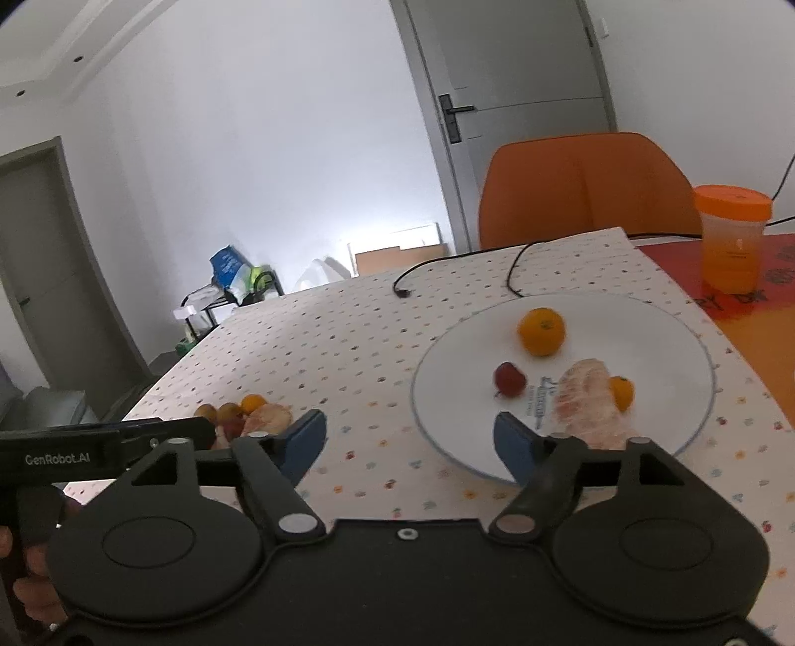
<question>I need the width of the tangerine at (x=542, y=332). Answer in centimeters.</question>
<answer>4cm.</answer>
